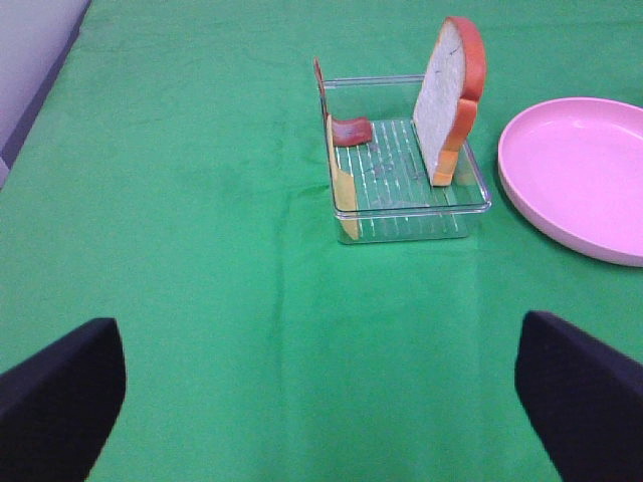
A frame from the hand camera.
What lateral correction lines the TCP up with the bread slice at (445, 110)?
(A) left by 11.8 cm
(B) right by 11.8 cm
B
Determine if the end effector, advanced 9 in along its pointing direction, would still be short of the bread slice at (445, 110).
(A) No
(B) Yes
B
